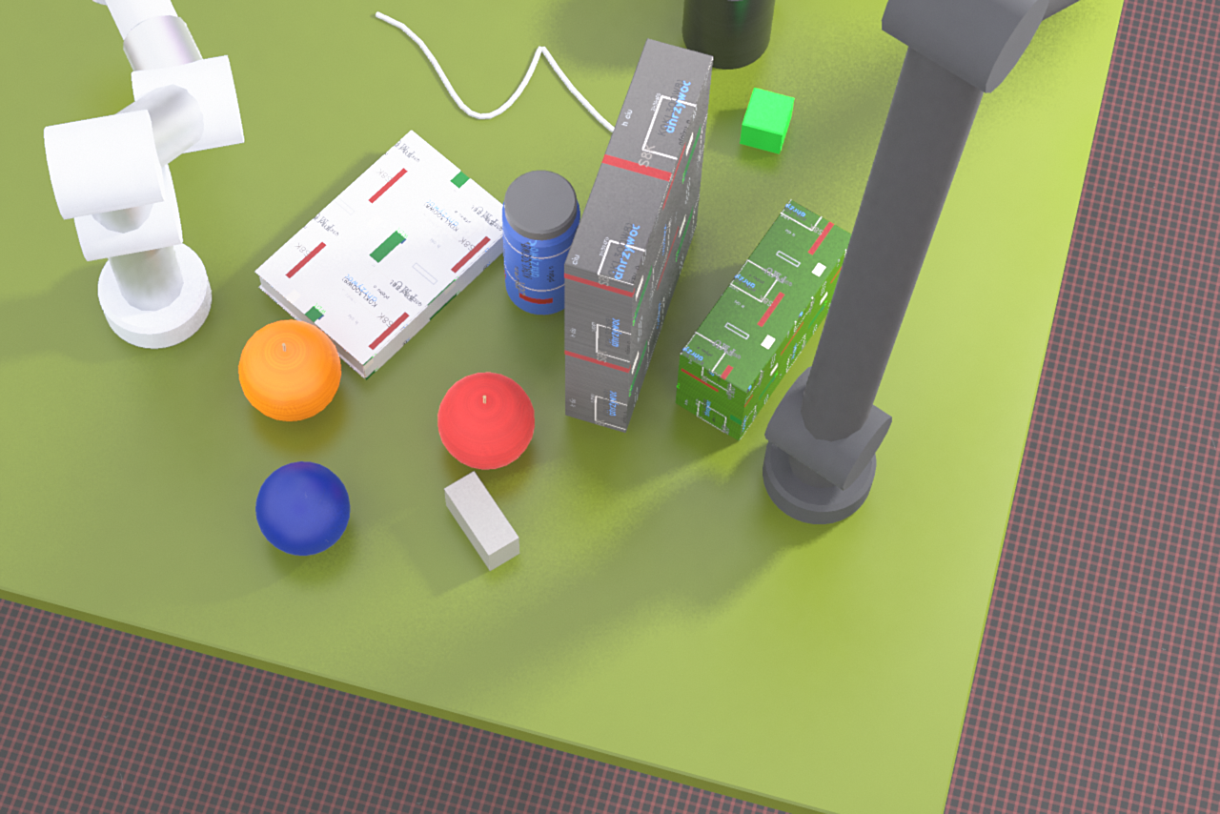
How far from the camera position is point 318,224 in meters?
2.008

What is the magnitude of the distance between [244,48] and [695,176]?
455 mm

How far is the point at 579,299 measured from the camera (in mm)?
1771

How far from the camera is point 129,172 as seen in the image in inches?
67.96

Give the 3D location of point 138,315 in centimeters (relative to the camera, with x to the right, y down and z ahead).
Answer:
(-38.7, -7.6, 196.3)

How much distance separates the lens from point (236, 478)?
1.942 meters

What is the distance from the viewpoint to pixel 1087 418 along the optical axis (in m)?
2.775

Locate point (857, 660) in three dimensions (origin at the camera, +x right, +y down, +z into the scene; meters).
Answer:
(0.195, 0.200, 1.886)

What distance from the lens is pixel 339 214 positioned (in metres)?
2.012

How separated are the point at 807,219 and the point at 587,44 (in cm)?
30.6

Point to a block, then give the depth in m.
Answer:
(481, 520), 1.892 m

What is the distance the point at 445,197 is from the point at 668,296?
209 mm

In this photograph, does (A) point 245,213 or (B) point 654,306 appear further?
(A) point 245,213

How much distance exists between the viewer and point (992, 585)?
6.280 feet

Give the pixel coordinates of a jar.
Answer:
[538,239]

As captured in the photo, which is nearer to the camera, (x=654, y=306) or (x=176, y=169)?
(x=654, y=306)

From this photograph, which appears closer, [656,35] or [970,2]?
[970,2]

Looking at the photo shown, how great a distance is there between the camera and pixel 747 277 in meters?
1.917

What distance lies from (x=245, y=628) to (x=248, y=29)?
0.562 m
